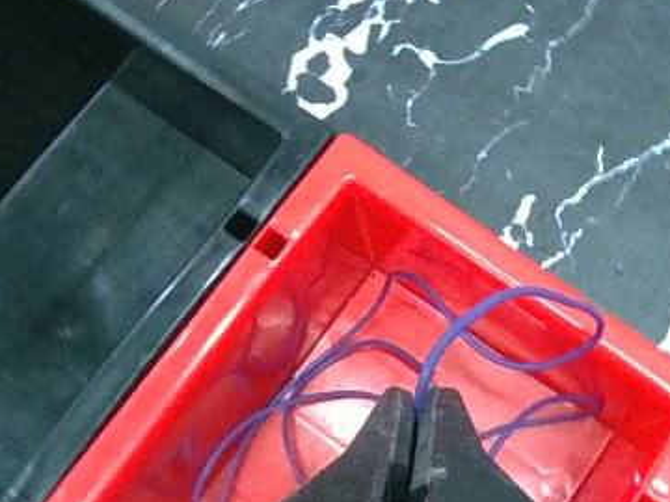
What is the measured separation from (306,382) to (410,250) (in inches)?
2.66

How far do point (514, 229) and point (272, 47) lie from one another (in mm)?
114

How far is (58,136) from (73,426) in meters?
0.14

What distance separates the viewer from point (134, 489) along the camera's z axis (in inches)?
8.22

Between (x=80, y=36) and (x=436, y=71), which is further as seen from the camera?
(x=436, y=71)

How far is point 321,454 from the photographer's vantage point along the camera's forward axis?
26.3cm

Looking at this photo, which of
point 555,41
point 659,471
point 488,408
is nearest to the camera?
point 659,471

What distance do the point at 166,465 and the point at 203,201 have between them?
106 millimetres

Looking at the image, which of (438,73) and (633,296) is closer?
(633,296)

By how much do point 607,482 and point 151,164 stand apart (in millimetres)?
191

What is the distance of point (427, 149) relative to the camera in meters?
0.29

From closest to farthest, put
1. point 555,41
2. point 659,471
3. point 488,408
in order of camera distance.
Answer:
point 659,471 → point 488,408 → point 555,41

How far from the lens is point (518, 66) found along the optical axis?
298 millimetres

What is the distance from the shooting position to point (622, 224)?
275mm

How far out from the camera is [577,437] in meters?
0.25

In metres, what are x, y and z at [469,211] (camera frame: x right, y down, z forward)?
(0.048, -0.014, 0.284)

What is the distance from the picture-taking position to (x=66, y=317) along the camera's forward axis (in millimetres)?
291

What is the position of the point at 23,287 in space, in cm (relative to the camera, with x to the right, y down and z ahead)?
(-10.5, 1.3, 29.6)

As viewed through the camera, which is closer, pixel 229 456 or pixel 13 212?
pixel 229 456

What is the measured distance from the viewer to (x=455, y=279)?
0.22 meters

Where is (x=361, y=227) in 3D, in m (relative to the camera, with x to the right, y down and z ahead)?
(0.009, -0.006, 0.235)

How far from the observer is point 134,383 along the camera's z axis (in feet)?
0.66

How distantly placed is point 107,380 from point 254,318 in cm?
3.7
